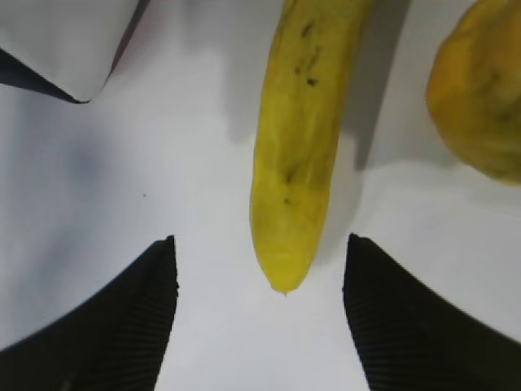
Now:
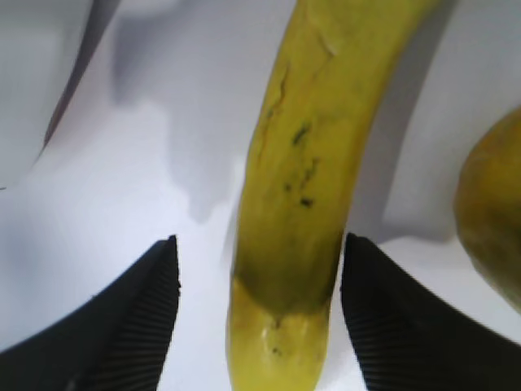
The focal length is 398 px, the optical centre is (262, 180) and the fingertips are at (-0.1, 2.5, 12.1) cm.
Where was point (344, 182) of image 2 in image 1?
[341, 68]
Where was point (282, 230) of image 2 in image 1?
[293, 104]
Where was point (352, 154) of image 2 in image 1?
[347, 46]
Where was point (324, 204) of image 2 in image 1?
[325, 83]
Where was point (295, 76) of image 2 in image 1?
out of view
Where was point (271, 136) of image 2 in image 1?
[286, 32]
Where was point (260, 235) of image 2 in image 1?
[277, 109]
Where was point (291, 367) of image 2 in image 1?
[298, 215]
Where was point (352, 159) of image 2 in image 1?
[347, 50]
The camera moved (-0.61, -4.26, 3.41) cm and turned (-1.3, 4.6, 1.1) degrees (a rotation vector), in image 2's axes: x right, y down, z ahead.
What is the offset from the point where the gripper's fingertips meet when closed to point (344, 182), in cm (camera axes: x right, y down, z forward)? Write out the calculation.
Match in image 1: (341, 68)
Lens distortion: small
With the camera's turn undone = (341, 68) rotated by (1.3, -4.6, -1.1) degrees = (306, 58)
Parallax in y = 58 − 182 = -124 px
Pixels from centre = 58 − 180 = -122 px
Depth = (focal length × move down − pixels from centre × move ahead) / parallax = (398 × (-4.26) − (-122) × 3.41) / (-124) = (-1695.48 − (-416.02)) / (-124) = -1279.46 / (-124) = 10.3 cm
Right of the camera = (x − centre x) × depth / focal length = (344 − 262) × 10.3 / 398 = 2.1 cm
Down from the camera = (y − centre y) × depth / focal length = (182 − 180) × 10.3 / 398 = 0.1 cm
From the fingertips = (right, down, depth) − fingertips = (2.1, 0.1, 10.3) − (-0.1, 2.5, 12.1) = (2.2, -2.4, -1.8) cm
Is that point where the fingertips would close? no
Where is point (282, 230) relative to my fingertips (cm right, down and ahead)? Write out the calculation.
Match in image 1: (293, 104)
Lens distortion: small
With the camera's turn undone = (293, 104) rotated by (1.3, -4.6, -1.1) degrees = (260, 95)
Parallax in y = 95 − 230 = -135 px
Pixels from centre = 95 − 180 = -85 px
Depth = (focal length × move down − pixels from centre × move ahead) / parallax = (398 × (-4.26) − (-85) × 3.41) / (-135) = (-1695.48 − (-289.85)) / (-135) = -1405.63 / (-135) = 10.4 cm
Right of the camera = (x − centre x) × depth / focal length = (282 − 262) × 10.4 / 398 = 0.5 cm
Down from the camera = (y − centre y) × depth / focal length = (230 − 180) × 10.4 / 398 = 1.3 cm
From the fingertips = (right, down, depth) − fingertips = (0.5, 1.3, 10.4) − (-0.1, 2.5, 12.1) = (0.6, -1.2, -1.7) cm
Is that point where the fingertips would close? no
